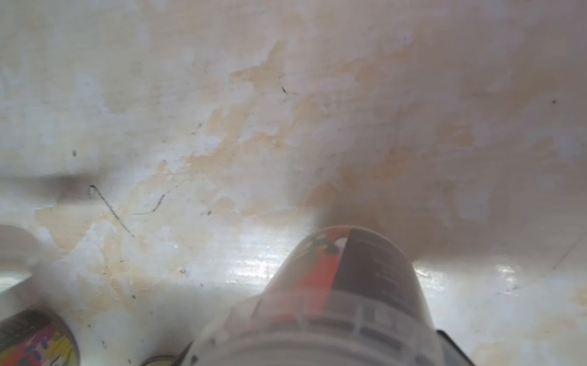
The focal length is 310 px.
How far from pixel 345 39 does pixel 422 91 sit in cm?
3.6

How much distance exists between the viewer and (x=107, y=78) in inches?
6.47

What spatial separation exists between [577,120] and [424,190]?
0.058 m

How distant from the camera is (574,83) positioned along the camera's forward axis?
9.9cm

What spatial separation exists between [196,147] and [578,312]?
17.8 centimetres

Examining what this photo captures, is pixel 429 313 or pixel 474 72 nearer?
pixel 474 72

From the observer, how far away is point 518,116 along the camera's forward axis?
107 mm

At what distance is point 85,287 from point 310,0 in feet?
0.651

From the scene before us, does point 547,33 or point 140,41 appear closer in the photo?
point 547,33

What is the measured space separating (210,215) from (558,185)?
5.97 inches

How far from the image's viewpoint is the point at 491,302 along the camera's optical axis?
123 mm

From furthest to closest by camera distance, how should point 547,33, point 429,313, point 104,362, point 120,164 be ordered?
point 104,362 > point 120,164 > point 429,313 > point 547,33

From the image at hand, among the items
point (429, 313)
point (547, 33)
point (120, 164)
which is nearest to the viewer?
point (547, 33)

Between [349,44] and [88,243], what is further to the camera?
[88,243]

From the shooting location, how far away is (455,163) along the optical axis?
0.117m

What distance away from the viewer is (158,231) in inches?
6.81

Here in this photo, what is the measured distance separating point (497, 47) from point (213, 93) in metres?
0.119

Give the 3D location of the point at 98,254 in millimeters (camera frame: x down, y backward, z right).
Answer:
(39, -191, -112)

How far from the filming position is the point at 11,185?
0.664ft

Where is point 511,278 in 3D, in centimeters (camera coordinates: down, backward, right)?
(3.6, -11.8, 9.0)

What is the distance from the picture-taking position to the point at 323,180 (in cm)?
13.7

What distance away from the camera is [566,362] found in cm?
11.7

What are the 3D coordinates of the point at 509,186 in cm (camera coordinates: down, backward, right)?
(0.1, -11.2, 8.4)
